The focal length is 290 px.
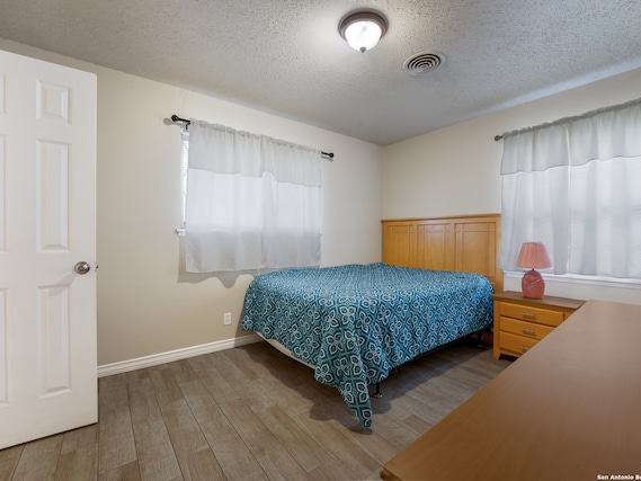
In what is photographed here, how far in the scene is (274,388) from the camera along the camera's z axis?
2117 mm

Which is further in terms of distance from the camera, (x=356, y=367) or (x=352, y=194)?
(x=352, y=194)

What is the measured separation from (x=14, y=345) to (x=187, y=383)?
3.33ft

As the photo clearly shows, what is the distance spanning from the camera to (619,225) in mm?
2180

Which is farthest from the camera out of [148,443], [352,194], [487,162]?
[352,194]

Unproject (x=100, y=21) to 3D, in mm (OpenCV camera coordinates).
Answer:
(-1380, -1379, 1897)

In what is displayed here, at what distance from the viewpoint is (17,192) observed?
1603 millimetres

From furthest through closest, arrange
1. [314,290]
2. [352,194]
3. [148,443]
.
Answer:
[352,194] → [314,290] → [148,443]

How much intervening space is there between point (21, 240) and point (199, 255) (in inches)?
46.6

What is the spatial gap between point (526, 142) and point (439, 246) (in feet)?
4.49

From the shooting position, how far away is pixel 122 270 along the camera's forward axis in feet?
8.02

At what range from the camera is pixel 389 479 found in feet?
1.22

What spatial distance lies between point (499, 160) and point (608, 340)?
103 inches

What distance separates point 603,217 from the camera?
7.45ft

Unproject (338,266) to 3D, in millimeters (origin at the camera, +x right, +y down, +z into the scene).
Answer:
(236, 327, 3651)

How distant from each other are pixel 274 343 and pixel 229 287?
767 mm

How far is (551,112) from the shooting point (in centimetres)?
261

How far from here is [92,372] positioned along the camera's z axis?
174cm

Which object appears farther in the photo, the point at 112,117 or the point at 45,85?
the point at 112,117

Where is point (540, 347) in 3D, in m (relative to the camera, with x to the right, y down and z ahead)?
(0.62, 0.30, 0.79)

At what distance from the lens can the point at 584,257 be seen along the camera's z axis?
2352 mm

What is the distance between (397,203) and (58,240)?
11.5 feet

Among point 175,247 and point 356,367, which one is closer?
point 356,367
